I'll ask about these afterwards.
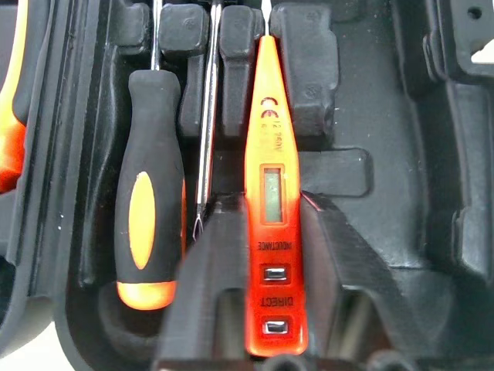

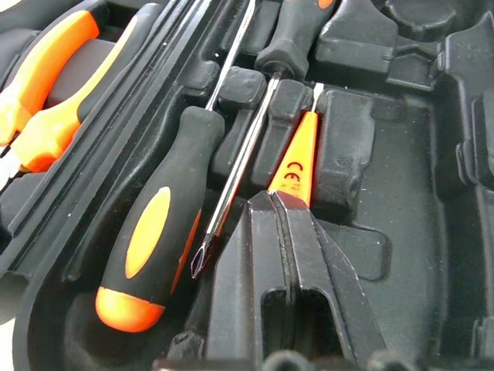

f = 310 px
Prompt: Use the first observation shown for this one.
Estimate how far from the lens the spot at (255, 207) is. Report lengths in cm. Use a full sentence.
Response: The spot at (255, 207) has a depth from the camera of 8.9 cm.

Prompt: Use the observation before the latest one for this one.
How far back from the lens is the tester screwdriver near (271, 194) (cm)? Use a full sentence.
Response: Looking through the camera, the tester screwdriver near (271, 194) is about 9.0 cm away.

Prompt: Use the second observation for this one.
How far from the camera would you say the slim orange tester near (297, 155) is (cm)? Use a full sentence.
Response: Along the camera's viewing axis, the slim orange tester near (297, 155) is 11.0 cm out.

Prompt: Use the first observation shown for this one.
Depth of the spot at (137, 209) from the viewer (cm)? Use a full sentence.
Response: Seen from the camera, the spot at (137, 209) lies at a depth of 9.5 cm.

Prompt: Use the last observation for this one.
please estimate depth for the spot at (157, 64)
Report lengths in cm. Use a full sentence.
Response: The spot at (157, 64) lies at roughly 12.0 cm from the camera.

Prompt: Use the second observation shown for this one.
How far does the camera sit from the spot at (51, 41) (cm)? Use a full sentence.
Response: The range from the camera to the spot at (51, 41) is 12.5 cm.

